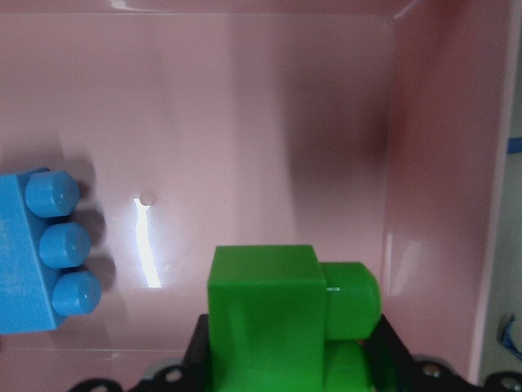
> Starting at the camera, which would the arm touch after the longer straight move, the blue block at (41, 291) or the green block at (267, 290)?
the blue block
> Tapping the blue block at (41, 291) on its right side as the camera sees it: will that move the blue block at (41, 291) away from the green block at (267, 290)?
yes
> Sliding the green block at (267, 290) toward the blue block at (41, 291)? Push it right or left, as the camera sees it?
left
